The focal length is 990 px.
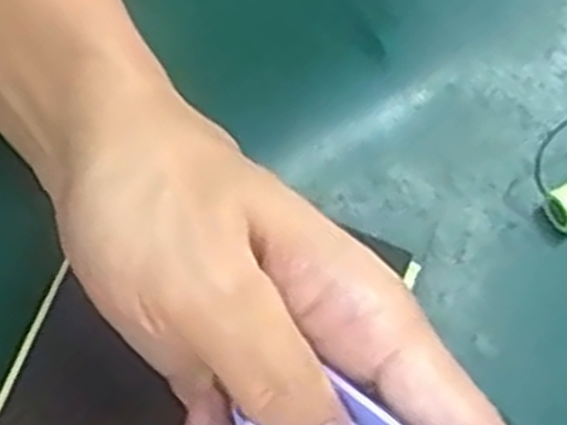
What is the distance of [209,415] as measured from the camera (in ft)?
0.883

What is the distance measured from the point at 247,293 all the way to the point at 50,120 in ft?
0.286

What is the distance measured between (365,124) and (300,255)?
0.365 ft

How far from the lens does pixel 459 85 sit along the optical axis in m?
0.356

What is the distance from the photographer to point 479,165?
0.346 m

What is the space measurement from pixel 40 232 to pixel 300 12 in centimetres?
12.2

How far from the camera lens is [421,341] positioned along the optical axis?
0.249 m

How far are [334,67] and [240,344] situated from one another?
0.147 meters

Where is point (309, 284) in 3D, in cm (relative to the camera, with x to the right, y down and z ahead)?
(0.6, 1.8, 24.8)

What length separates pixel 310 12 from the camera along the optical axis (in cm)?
36.2

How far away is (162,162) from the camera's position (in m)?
0.251

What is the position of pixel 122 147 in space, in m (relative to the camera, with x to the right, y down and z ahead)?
(-0.042, -0.017, 0.255)

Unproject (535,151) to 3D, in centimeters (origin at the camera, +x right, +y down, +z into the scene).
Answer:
(8.5, -2.0, 35.0)

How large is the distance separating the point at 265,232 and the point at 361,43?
13.3cm

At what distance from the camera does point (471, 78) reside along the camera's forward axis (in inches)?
14.02

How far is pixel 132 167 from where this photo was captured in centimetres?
25.1

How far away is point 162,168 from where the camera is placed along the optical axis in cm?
25.0
